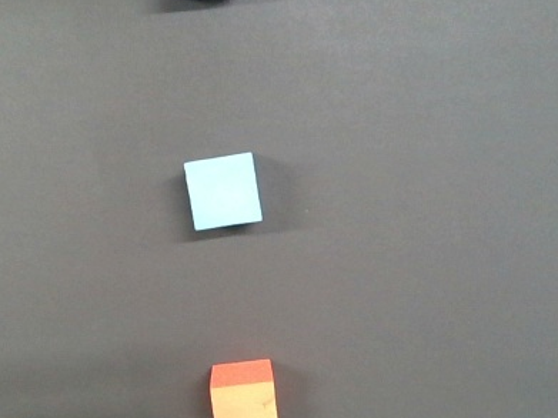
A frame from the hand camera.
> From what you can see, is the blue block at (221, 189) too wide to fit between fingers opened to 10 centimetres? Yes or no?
no
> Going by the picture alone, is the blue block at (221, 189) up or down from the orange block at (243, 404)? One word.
up
